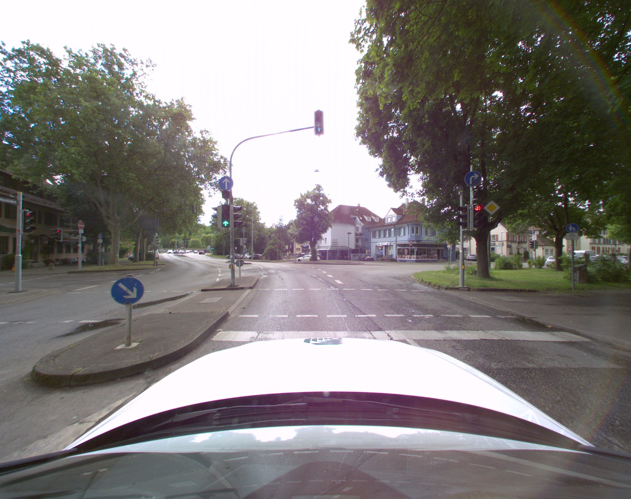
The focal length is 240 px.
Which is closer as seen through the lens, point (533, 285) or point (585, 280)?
point (533, 285)

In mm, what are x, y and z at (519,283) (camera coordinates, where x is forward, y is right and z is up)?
(11607, 9799, -1720)

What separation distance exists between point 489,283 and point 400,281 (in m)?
4.11

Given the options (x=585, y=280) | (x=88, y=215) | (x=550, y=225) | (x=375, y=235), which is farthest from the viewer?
(x=375, y=235)

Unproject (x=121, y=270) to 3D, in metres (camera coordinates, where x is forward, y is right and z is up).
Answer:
(20.28, -17.03, -1.90)

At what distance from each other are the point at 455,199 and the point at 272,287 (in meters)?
9.87

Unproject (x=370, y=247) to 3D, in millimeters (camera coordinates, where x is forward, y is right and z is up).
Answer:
(53902, 11592, 102)

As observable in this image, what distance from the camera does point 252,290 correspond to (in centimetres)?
919

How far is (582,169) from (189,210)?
38027 mm

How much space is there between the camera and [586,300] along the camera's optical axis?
25.7 ft

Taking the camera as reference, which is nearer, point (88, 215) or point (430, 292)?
point (430, 292)

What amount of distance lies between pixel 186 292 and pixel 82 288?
585 cm

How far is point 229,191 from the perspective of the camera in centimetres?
931

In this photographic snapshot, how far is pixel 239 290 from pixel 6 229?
27.3 m

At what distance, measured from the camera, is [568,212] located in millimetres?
24147

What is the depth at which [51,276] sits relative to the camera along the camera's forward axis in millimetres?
16461

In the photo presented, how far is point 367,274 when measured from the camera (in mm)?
16462

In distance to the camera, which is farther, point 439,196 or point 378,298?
point 439,196

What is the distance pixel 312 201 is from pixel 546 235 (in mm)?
26609

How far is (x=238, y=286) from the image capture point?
9.73 metres

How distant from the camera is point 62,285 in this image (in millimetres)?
12376

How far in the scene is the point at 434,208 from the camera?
538 inches

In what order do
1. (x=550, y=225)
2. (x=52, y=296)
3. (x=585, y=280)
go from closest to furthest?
1. (x=52, y=296)
2. (x=585, y=280)
3. (x=550, y=225)
